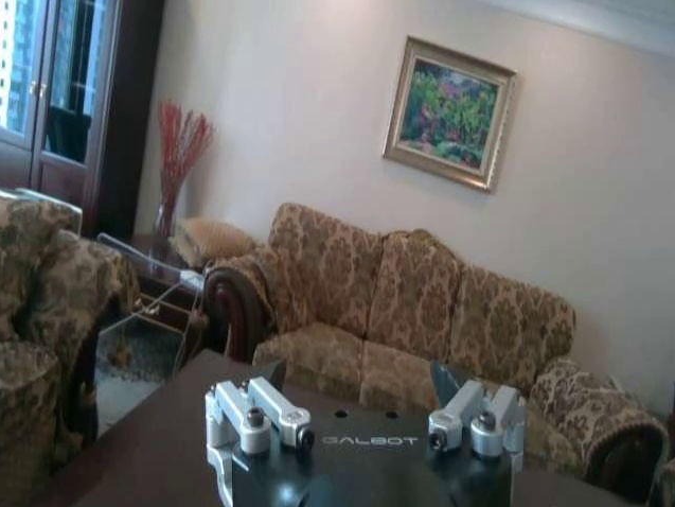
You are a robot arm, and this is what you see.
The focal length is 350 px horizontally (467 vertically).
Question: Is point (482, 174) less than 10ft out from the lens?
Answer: Yep.

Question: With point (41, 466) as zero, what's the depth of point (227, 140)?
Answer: ~4.8ft.

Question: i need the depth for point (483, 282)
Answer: ~7.3ft.

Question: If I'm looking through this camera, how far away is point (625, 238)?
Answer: ~7.8ft.

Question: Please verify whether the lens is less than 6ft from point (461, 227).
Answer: Nope.

